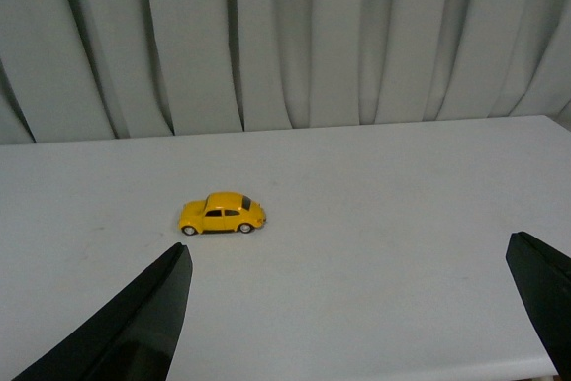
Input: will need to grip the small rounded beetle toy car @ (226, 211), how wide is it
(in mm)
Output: about 48 millimetres
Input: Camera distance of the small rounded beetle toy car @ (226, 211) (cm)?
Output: about 46.6 centimetres
